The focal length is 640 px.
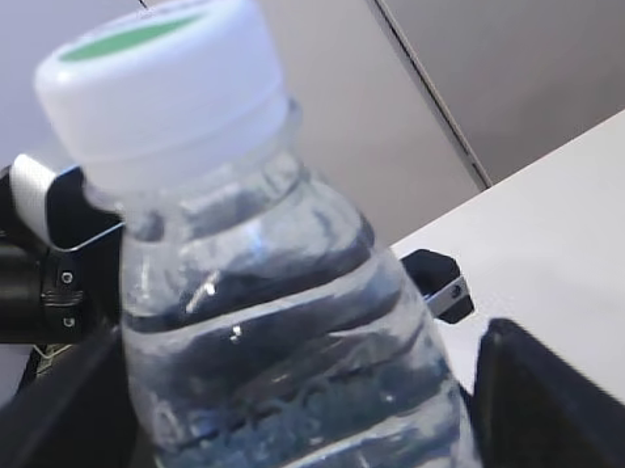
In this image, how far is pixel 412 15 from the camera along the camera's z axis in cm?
112.1

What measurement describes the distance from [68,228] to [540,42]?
1140mm

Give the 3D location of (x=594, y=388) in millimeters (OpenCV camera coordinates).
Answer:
(40, 22, 94)

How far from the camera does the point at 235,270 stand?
0.11m

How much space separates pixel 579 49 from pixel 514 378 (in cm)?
128.1

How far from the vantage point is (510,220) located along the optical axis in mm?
699

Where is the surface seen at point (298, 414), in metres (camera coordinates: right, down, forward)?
(-0.003, 0.031, 0.113)

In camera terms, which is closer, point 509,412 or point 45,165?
point 509,412

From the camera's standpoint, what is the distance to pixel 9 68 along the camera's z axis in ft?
3.74

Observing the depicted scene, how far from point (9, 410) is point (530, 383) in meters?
0.07

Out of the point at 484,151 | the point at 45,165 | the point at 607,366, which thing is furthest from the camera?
the point at 484,151

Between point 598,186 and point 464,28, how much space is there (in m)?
0.59

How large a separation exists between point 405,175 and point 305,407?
1188 mm

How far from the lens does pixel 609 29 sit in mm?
1225

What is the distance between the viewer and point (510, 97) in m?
1.24

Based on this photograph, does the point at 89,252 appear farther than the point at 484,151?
No

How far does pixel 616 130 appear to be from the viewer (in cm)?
70.3

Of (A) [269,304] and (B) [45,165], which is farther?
(B) [45,165]

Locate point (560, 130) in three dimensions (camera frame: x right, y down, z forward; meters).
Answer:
(0.499, -0.209, 1.299)

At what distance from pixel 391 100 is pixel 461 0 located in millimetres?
211

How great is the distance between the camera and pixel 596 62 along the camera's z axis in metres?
1.25

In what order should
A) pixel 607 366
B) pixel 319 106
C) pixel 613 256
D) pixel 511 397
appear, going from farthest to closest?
pixel 319 106 > pixel 613 256 > pixel 607 366 > pixel 511 397

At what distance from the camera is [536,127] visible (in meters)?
1.28
